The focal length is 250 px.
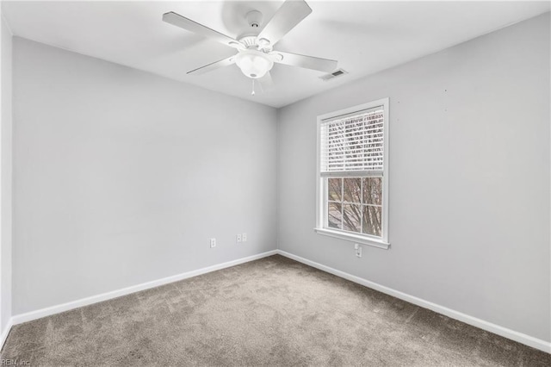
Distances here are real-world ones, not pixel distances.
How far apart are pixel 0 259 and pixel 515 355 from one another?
3831 millimetres

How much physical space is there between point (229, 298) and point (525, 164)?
2862 mm

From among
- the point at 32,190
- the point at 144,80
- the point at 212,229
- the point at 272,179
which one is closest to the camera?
the point at 32,190

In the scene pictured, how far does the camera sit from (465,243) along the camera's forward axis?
2.25 metres

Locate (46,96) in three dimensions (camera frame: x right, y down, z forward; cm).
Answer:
(-208, -79, 231)

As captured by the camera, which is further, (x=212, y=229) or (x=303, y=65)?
(x=212, y=229)

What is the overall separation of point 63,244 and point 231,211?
6.15ft

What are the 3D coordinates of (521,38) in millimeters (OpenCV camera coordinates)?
(1903, -1123, 1966)

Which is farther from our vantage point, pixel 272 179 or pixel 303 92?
pixel 272 179

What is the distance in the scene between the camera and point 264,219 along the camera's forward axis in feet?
13.4

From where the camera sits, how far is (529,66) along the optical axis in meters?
1.94

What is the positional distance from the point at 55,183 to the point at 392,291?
352 centimetres

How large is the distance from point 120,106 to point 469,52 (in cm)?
340

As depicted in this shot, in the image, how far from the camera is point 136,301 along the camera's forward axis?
260 centimetres

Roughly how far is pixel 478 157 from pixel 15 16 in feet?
12.7

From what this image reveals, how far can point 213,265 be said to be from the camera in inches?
136

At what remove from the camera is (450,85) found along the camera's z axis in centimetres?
233

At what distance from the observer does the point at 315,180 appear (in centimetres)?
363

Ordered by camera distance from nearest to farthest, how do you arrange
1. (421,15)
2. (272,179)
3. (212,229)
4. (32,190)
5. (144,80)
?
(421,15) → (32,190) → (144,80) → (212,229) → (272,179)

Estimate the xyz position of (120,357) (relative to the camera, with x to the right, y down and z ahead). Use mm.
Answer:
(-1097, 1231, 1793)

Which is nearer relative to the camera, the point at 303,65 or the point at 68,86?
the point at 303,65

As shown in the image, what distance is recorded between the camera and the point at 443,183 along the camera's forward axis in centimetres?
238

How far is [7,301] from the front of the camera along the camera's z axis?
2.05 m
